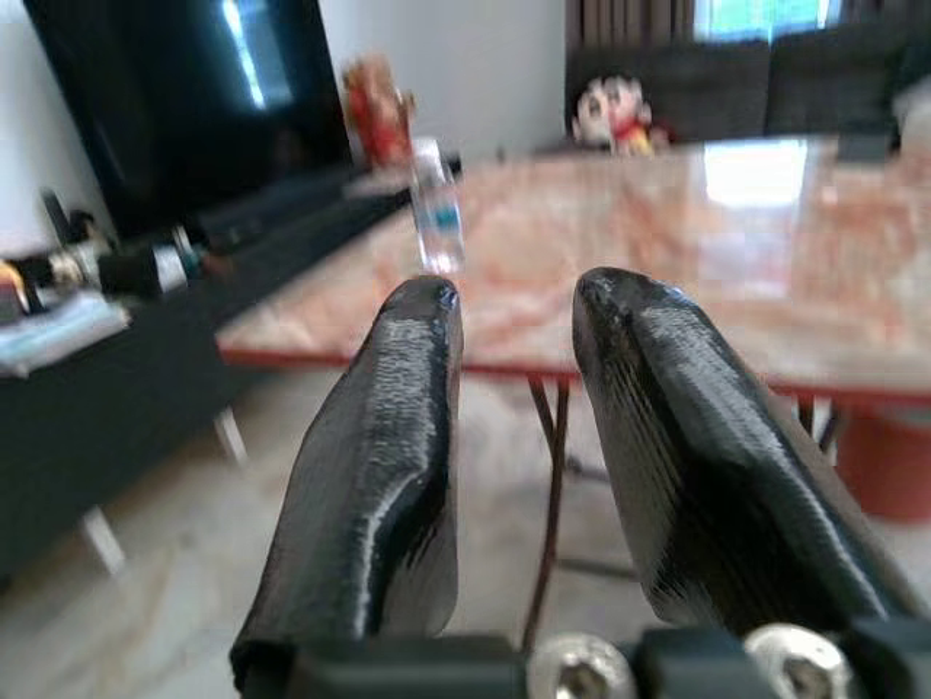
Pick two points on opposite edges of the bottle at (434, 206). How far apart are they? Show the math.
Physical span ≈ 5.0 cm
Opposite edges: (414, 209), (457, 203)
Apparent span = sqrt((457 - 414)^2 + (209 - 203)^2) = 43 px
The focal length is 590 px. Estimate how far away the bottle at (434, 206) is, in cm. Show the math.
Distance from the camera = focal length * physical span / apparent span = 590 * 5.0 / 43 = 68.6 cm
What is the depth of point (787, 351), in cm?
40.9
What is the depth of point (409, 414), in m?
0.062
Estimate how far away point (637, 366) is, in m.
0.069
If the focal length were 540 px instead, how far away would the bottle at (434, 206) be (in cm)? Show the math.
Distance from the camera = focal length * physical span / apparent span = 540 * 5.0 / 43 = 62.8 cm
